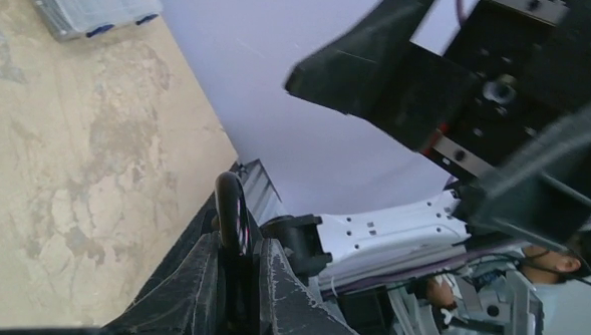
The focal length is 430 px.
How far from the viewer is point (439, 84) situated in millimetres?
226

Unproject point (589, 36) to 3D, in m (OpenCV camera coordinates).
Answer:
(0.124, -0.055, 0.189)

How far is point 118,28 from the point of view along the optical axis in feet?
1.877

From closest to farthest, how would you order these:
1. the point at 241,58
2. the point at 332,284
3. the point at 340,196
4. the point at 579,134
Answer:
the point at 579,134 < the point at 241,58 < the point at 340,196 < the point at 332,284

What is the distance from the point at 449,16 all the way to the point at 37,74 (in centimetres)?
56.6

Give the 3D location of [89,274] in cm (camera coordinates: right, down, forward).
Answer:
(-19.2, 10.0, 38.8)

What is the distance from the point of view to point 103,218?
1.403 feet

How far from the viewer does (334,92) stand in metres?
0.203

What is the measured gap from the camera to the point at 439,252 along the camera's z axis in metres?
0.651

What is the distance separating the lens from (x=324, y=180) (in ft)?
2.693

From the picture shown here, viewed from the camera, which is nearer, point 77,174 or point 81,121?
point 77,174

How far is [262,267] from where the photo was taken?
108mm

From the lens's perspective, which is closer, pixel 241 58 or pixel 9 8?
pixel 9 8

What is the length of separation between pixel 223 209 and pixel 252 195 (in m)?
0.637

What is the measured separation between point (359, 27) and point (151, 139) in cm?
41.3

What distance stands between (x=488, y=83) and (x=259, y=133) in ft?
1.990

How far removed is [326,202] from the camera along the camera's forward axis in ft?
2.755

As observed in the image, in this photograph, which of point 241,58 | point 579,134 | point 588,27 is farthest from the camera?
point 241,58

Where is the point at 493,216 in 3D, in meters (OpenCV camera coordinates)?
(0.069, 0.017, 0.156)

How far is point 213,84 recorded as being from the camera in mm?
780

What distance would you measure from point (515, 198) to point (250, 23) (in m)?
0.641

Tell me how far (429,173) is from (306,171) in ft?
0.725

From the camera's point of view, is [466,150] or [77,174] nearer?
[466,150]
